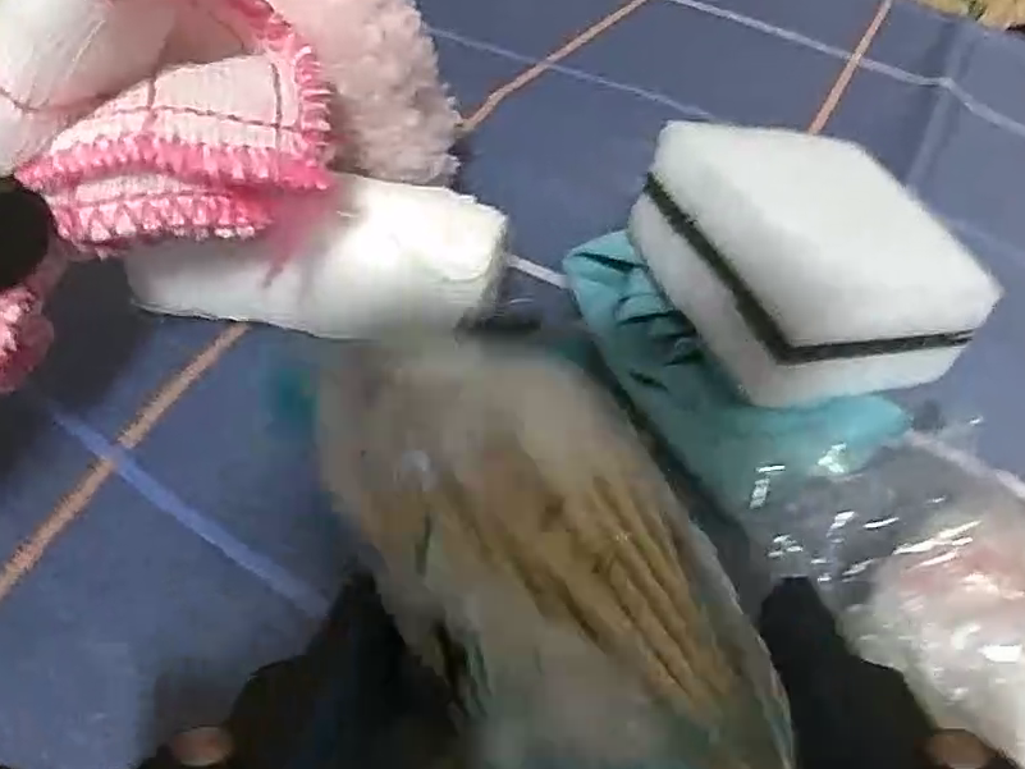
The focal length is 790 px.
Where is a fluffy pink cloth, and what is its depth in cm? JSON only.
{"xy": [135, 83], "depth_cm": 10.1}
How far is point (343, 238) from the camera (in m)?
0.14
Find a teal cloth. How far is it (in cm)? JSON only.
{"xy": [740, 453], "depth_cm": 14.7}
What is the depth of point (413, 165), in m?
0.16
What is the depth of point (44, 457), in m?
0.14
